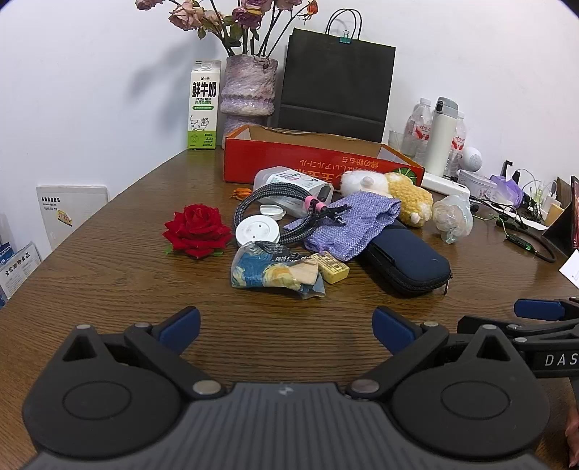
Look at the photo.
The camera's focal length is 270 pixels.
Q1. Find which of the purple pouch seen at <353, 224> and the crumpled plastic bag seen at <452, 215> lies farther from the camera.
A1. The crumpled plastic bag.

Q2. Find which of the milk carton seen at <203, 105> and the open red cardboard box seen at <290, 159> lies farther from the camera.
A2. The milk carton.

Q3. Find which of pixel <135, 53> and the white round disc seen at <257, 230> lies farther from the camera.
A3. Pixel <135, 53>.

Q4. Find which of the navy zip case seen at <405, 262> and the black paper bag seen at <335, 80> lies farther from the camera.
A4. The black paper bag.

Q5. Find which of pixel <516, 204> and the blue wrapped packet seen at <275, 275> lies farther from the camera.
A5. Pixel <516, 204>.

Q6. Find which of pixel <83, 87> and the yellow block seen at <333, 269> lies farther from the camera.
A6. Pixel <83, 87>.

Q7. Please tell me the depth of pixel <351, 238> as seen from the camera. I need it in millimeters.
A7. About 240 mm.

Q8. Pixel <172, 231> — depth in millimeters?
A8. About 231 mm.

